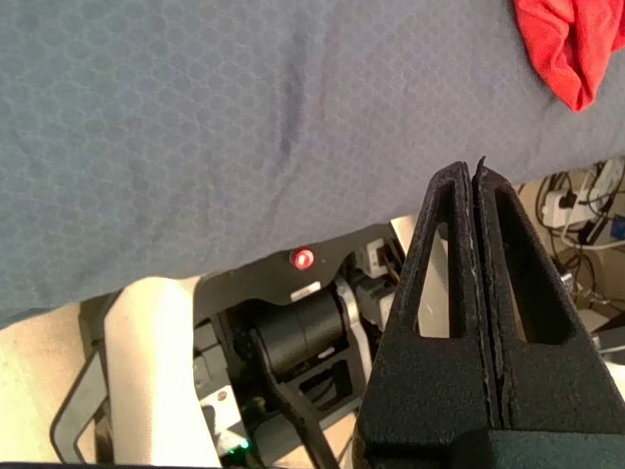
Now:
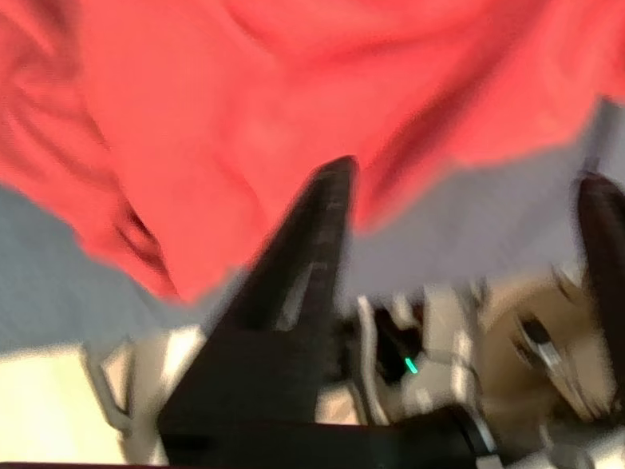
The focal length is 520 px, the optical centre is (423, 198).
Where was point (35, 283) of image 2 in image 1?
[96, 123]
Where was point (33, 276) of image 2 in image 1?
[93, 111]
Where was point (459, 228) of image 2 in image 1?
[490, 88]
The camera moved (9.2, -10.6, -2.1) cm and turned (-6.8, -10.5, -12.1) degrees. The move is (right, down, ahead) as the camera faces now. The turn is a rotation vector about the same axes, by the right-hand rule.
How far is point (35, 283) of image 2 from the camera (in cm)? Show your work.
Same point in image 1: (96, 123)
Lens distortion: small
Without the rotation = (96, 123) rotated by (6.8, 10.5, 12.1) degrees = (235, 14)
Parallax in y = 14 − 283 = -269 px
Pixels from centre = 14 − 198 = -184 px
Depth = (focal length × move down − pixels from centre × move ahead) ÷ parallax = (520 × (-10.6) − (-184) × (-2.1)) ÷ (-269) = (-5512 − 386.4) ÷ (-269) = -5898.4 ÷ (-269) = 21.9 cm
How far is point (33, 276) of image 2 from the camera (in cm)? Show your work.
Same point in image 1: (93, 111)
Lens distortion: small
Without the rotation = (93, 111) rotated by (6.8, 10.5, 12.1) degrees = (235, 2)
Parallax in y = 2 − 276 = -274 px
Pixels from centre = 2 − 198 = -196 px
Depth = (focal length × move down − pixels from centre × move ahead) ÷ parallax = (520 × (-10.6) − (-196) × (-2.1)) ÷ (-274) = (-5512 − 411.6) ÷ (-274) = -5923.6 ÷ (-274) = 21.6 cm
